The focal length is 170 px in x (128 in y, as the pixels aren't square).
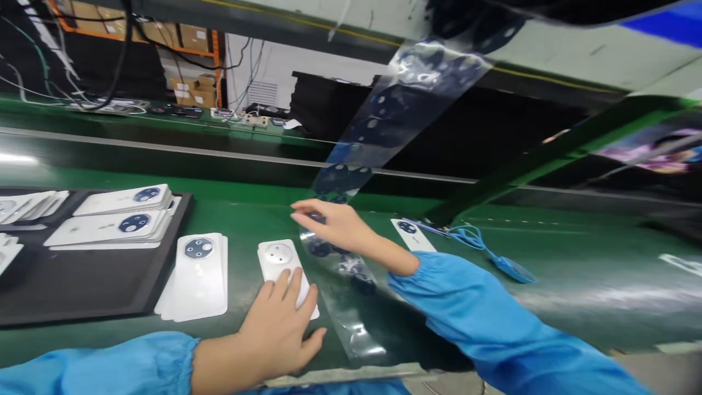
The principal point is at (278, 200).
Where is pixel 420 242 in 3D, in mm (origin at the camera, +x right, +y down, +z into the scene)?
(375, 146, 460)

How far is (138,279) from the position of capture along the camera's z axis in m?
0.257

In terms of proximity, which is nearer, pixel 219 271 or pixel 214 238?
pixel 219 271

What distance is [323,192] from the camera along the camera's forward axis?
0.382 m

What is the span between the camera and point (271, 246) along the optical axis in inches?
14.50

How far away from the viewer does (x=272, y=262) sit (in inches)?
13.56

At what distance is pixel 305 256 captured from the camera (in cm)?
37.0

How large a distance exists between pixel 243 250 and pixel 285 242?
3.53 inches

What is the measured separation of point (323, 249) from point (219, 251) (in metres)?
0.222

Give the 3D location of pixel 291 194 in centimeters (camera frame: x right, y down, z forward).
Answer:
(4.2, -2.4, 53.6)

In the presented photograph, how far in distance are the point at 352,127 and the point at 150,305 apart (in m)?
0.461

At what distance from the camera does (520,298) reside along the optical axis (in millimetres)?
384

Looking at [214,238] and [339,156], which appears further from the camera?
[214,238]

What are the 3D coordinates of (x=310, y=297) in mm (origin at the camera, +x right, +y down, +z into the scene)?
(54, 213, 293)

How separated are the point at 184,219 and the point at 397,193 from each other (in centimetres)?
69.1

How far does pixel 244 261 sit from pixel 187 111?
104.3 centimetres

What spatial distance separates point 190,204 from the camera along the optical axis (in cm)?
40.7

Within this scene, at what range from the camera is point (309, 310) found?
0.878 ft

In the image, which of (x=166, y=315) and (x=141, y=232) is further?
(x=141, y=232)

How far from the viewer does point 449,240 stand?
0.513 meters

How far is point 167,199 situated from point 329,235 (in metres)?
0.349
